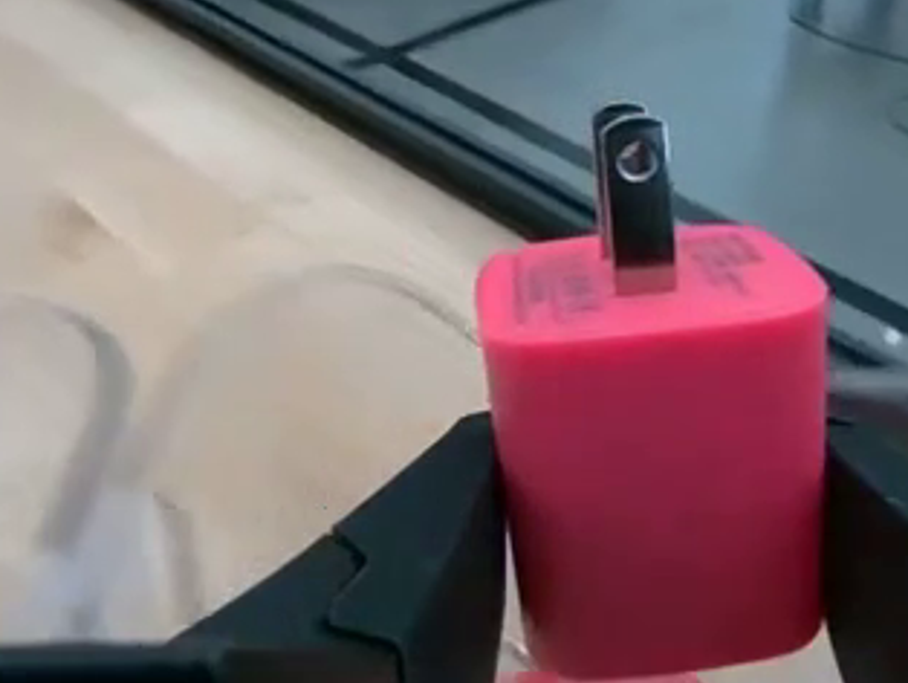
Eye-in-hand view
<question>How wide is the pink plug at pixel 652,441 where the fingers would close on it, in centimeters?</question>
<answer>About 3.1cm</answer>
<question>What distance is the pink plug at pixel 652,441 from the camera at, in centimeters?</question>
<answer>About 8.7cm</answer>
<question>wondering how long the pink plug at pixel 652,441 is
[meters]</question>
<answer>About 0.056m</answer>
